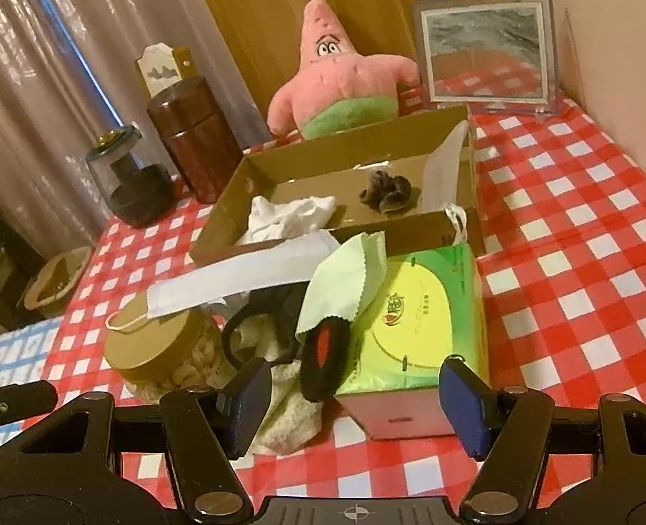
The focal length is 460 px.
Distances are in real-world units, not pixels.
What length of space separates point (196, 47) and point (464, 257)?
1538mm

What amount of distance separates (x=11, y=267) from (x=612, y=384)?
266.2cm

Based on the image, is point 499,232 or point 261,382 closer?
point 261,382

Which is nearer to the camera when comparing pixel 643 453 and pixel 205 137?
pixel 643 453

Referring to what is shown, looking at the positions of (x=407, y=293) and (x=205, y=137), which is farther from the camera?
(x=205, y=137)

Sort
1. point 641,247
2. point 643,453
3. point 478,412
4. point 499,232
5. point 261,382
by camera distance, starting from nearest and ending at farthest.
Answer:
point 643,453
point 478,412
point 261,382
point 641,247
point 499,232

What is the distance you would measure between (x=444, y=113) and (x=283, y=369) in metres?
0.389

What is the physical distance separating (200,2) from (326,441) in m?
1.566

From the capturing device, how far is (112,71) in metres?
1.579

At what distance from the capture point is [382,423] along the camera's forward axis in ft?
1.090

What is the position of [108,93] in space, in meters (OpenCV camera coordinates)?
(-0.860, -0.664, 1.634)

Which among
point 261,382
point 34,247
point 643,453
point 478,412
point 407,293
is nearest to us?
point 643,453

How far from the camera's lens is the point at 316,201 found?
1.955ft

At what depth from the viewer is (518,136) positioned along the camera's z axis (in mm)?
575

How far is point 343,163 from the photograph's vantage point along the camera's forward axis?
26.08 inches

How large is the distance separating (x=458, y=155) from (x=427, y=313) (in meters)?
0.233

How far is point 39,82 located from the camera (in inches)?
61.29

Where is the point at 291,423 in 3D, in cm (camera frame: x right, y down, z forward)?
(-2.8, 13.4, 37.2)

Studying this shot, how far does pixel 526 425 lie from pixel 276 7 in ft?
2.546

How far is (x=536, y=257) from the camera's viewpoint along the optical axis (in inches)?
16.72

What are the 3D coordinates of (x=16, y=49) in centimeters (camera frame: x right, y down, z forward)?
(-126.6, -85.3, 145.9)

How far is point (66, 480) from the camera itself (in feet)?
0.190

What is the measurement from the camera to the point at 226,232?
2.027 feet
